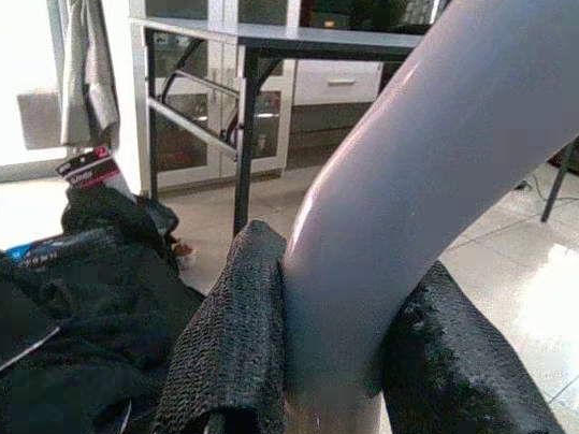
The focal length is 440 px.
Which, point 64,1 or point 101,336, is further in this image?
point 64,1

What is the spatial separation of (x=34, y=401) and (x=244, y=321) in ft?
1.867

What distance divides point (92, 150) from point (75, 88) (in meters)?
0.748

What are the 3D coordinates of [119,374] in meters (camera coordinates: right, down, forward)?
(-0.223, 0.207, 0.572)

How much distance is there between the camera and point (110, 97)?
63.20 inches

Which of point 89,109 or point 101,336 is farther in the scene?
point 89,109

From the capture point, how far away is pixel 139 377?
589 millimetres

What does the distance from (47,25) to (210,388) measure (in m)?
1.952

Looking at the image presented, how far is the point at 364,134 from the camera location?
0.210ft

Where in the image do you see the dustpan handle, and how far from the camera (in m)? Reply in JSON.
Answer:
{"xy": [449, 150], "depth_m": 0.058}

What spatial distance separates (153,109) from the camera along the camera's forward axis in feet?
4.052

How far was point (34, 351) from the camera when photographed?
0.565 metres

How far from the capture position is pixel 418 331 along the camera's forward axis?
6.4cm

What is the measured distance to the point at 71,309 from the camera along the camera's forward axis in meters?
0.645

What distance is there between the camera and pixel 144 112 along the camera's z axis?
1.504 m

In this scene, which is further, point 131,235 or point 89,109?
point 89,109

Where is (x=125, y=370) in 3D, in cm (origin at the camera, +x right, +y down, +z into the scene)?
(-22.0, 20.5, 58.4)
